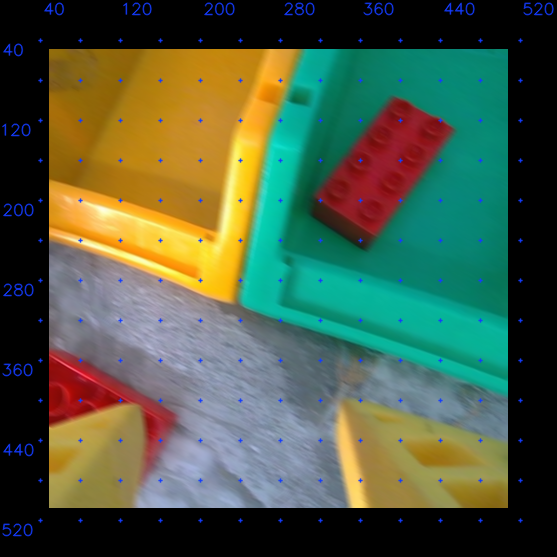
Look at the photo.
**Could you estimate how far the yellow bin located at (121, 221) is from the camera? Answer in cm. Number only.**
14.9

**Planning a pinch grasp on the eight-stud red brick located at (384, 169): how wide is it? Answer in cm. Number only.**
3.1

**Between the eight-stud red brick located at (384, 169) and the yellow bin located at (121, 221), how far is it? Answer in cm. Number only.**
11.3

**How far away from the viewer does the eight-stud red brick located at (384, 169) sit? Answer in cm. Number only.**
16.1

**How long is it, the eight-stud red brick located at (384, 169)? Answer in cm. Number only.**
6.6

